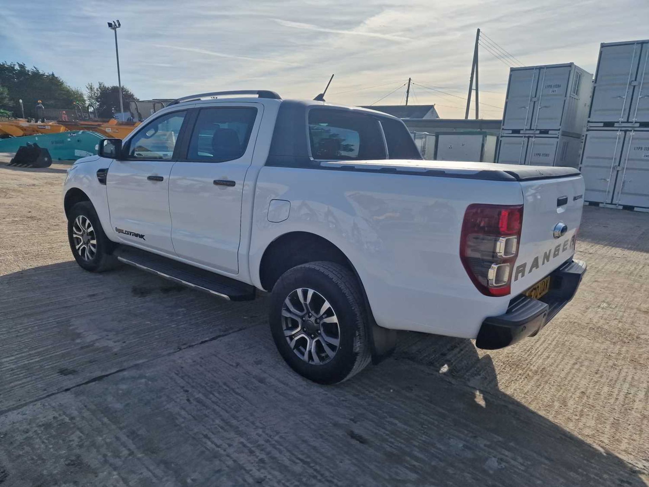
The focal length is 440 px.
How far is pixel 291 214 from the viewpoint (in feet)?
9.55

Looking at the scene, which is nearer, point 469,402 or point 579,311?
point 469,402

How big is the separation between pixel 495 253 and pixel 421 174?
56cm

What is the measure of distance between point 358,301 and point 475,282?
722 millimetres

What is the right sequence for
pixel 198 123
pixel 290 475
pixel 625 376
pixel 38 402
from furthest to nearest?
pixel 198 123
pixel 625 376
pixel 38 402
pixel 290 475

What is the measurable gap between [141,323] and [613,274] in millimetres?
5641

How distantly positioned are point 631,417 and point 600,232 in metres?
7.02

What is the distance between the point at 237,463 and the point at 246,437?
0.19m

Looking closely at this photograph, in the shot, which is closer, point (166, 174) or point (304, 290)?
point (304, 290)

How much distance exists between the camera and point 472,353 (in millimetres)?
3477

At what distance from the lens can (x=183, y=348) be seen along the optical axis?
11.0ft

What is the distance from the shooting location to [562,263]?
10.1 feet

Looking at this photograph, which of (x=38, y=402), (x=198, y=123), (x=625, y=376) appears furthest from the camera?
(x=198, y=123)

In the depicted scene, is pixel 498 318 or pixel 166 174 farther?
pixel 166 174

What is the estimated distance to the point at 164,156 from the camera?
3.97 meters

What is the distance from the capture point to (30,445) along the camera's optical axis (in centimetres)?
225

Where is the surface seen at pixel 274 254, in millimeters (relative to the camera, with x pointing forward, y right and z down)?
(3217, -365, 78)

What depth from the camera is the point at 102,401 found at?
104 inches

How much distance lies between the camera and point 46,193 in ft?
34.9

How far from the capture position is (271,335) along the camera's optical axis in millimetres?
3402

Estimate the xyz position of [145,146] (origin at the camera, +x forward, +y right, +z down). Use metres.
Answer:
(4.19, -1.69, -0.92)

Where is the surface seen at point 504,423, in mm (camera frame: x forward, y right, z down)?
(2605, 1059, 1059)

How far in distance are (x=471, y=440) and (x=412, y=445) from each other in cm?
34
